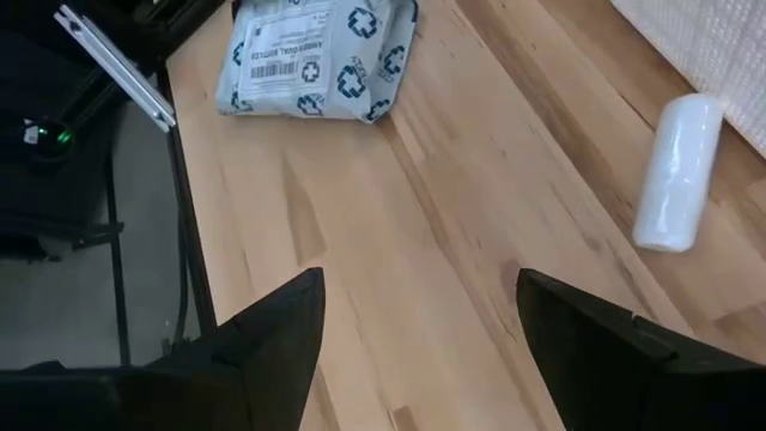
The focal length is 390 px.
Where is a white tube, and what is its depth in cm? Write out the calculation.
Location: (676, 174)
Opposite edges: (661, 250), (695, 94)
Size in the image = √((695 - 661)² + (250 - 94)²) = 160 px
Physical size ≈ 8.1 cm
Distance from the camera = focal length · physical size / size in the image = 390 · 8.1 / 160 = 19.7 cm
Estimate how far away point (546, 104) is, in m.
0.253
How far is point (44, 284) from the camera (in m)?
2.453
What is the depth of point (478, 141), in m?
0.269
